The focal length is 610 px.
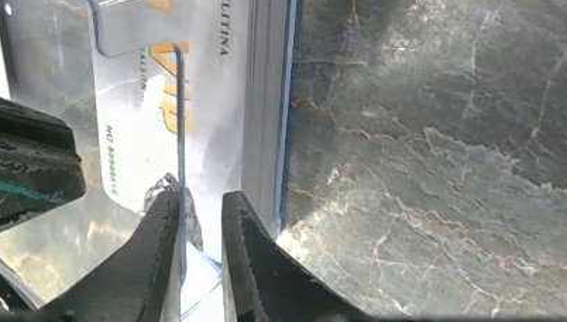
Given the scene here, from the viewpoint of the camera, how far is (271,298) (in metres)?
0.084

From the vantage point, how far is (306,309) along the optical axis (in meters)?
0.080

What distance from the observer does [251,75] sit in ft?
0.521

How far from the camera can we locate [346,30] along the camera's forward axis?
5.63 inches

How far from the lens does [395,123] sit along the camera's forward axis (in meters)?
0.145

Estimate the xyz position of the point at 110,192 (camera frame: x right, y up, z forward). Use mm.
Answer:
(-68, -12, 234)

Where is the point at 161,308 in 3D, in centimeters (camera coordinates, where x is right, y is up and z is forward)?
(-1.7, -2.0, 8.3)

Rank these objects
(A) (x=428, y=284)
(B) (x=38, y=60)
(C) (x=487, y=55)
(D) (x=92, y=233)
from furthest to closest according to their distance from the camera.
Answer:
(D) (x=92, y=233) → (B) (x=38, y=60) → (A) (x=428, y=284) → (C) (x=487, y=55)

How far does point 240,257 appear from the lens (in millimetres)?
101

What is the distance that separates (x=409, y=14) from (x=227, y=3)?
0.152ft

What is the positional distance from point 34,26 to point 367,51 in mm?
143

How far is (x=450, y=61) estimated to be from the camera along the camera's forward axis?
131 millimetres

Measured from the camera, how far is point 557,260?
0.443 feet

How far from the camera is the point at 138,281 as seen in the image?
0.291 feet

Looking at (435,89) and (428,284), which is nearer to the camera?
(435,89)

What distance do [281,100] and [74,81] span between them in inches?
3.88

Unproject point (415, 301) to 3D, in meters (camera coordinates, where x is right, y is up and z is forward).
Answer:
(0.033, -0.036, 0.163)

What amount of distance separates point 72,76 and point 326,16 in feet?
0.382

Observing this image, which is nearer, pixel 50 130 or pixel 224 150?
pixel 50 130

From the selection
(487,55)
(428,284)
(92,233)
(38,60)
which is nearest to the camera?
(487,55)

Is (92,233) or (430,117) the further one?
(92,233)

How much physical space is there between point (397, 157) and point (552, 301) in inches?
1.75

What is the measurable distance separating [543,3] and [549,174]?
0.034 m
